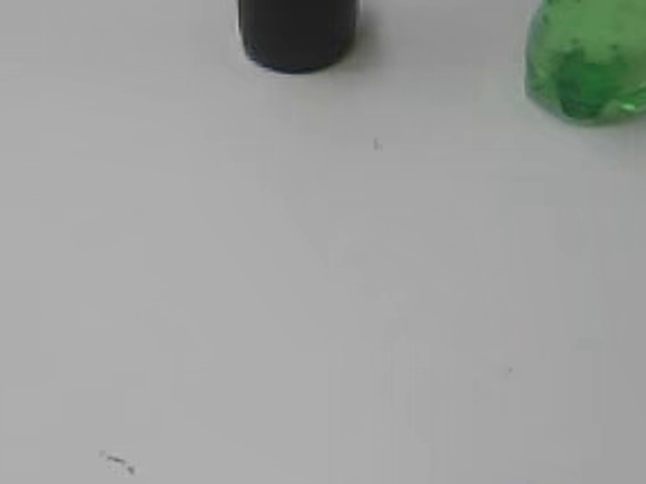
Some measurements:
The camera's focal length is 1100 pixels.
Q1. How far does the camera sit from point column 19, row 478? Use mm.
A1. Depth: 388 mm.

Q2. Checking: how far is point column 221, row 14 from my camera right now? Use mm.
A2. Point column 221, row 14 sits about 589 mm away.

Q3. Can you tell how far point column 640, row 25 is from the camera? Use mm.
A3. About 483 mm.

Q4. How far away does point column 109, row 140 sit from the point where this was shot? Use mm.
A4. It's 517 mm away.

